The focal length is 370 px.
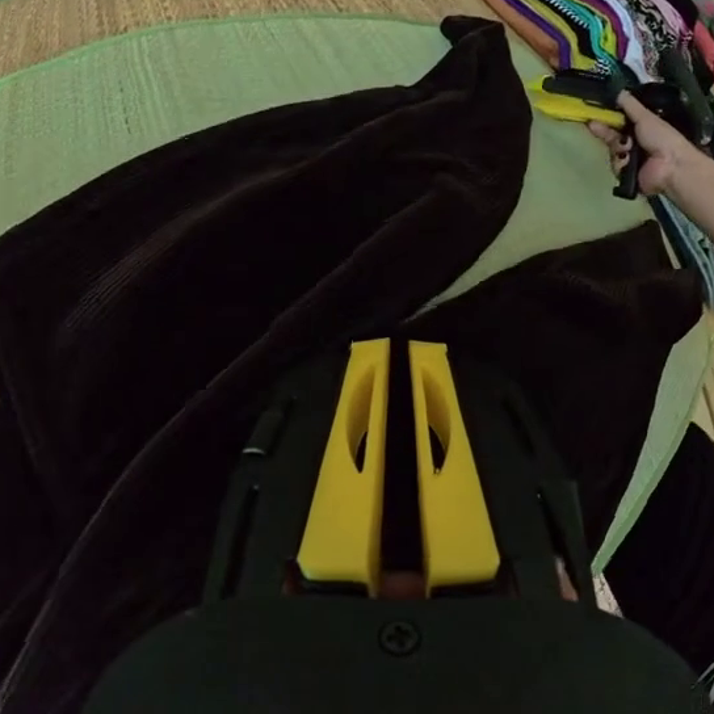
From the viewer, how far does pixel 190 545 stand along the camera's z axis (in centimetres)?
19.4

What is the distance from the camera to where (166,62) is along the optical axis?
287mm

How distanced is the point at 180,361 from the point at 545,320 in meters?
0.323

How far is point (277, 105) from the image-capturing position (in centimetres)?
31.9

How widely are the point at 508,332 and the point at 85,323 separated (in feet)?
1.116

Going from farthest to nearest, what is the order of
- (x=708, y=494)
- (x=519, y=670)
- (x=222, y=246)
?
(x=708, y=494), (x=222, y=246), (x=519, y=670)

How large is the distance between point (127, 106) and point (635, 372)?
2.048 feet

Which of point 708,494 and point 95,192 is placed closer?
point 95,192

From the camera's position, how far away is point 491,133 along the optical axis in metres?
0.376

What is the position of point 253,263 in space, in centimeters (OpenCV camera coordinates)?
(-7.5, -6.7, 25.8)

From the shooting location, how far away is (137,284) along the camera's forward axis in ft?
0.758

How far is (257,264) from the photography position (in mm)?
259

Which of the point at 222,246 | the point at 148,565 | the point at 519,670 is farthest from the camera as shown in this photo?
the point at 222,246

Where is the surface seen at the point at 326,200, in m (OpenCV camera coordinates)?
(-0.027, -0.126, 0.284)

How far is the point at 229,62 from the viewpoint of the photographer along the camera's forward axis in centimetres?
31.1

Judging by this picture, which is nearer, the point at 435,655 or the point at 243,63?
the point at 435,655

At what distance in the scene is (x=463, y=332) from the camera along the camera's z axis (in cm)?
30.5

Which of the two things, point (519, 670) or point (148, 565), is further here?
point (148, 565)

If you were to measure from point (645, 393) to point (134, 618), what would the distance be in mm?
544

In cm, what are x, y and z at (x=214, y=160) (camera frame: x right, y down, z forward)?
(-12.0, -16.0, 26.9)

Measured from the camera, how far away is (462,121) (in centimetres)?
36.2

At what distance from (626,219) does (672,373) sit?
271 mm

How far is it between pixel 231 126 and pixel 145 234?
0.122m
